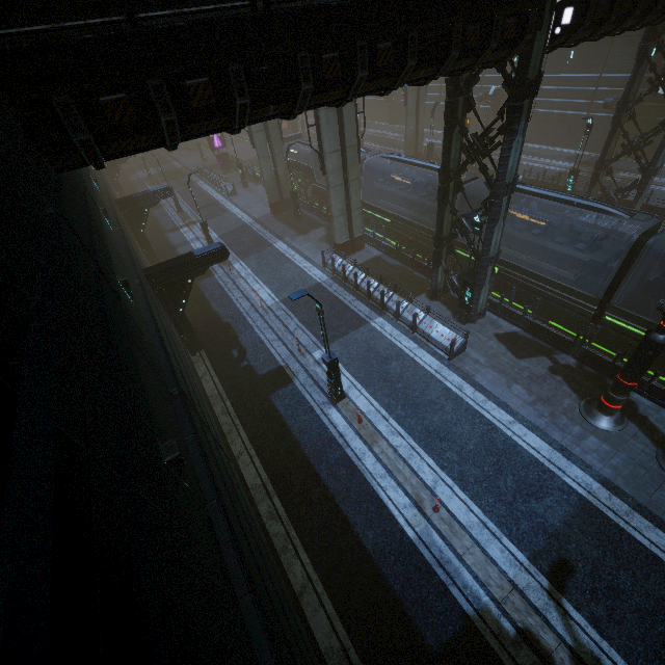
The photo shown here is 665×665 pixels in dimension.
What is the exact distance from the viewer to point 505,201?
41.2 ft

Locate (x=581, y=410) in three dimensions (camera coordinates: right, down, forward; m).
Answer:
(9.11, 2.87, 12.17)

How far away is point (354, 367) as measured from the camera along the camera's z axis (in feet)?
49.8

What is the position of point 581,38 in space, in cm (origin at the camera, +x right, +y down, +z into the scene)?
(806, -951, 1077)

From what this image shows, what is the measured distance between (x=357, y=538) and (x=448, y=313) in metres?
11.4

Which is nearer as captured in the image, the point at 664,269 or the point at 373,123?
the point at 664,269

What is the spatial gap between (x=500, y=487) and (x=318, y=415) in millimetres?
6789

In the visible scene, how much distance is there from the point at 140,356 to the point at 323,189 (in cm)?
2552

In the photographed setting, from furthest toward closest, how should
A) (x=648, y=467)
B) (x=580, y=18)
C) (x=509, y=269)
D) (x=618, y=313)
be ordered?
(x=509, y=269)
(x=618, y=313)
(x=648, y=467)
(x=580, y=18)

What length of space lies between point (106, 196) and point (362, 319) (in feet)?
54.5

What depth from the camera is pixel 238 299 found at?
2042 cm

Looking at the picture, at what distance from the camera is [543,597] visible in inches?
336

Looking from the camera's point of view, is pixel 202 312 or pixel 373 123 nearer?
pixel 202 312

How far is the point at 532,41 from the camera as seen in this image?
9.38 metres

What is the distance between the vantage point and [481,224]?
13.1m

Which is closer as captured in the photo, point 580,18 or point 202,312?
point 580,18

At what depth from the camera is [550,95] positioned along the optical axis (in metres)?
32.1

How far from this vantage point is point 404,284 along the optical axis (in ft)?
63.9

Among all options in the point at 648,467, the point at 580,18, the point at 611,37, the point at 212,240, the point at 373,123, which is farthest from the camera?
the point at 373,123

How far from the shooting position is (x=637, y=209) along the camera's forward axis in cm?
2033

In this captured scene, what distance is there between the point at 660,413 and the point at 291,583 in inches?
539

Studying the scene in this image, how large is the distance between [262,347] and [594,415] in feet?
46.1

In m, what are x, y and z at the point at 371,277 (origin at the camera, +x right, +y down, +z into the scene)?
(2.23, -3.12, 19.03)
